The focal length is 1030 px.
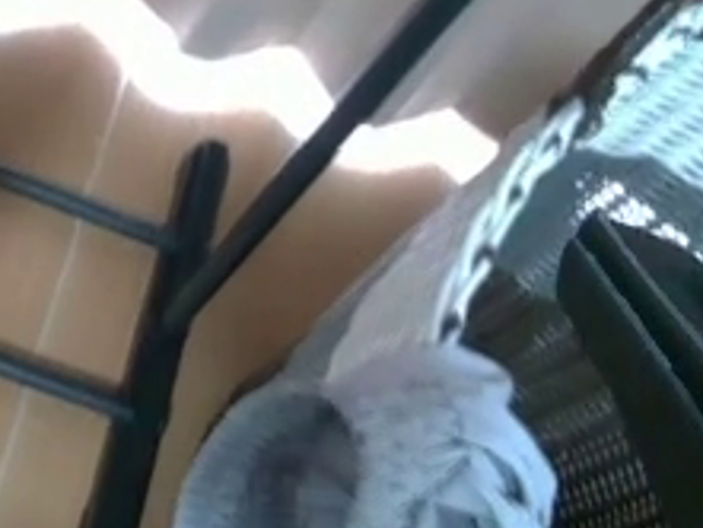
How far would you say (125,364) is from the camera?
2.546ft

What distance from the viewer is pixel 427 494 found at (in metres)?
0.305

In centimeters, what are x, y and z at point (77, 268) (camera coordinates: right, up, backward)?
(-21.0, -0.4, -77.7)

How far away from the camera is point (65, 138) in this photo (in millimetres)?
809

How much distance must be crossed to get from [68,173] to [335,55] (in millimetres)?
280

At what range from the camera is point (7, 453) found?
0.710 metres

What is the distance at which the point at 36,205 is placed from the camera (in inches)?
30.64

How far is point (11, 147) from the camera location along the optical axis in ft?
2.568

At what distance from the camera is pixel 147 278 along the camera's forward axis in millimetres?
808

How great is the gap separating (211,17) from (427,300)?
0.554 m

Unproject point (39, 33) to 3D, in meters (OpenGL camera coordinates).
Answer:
(-0.257, 0.192, -0.830)

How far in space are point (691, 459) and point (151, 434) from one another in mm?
645

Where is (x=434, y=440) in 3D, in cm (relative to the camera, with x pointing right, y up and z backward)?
(2.3, -5.2, -31.3)

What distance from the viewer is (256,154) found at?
2.938 feet

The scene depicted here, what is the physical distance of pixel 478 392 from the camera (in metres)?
0.362

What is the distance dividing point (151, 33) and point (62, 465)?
0.382m

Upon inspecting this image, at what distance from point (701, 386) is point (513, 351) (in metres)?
0.709
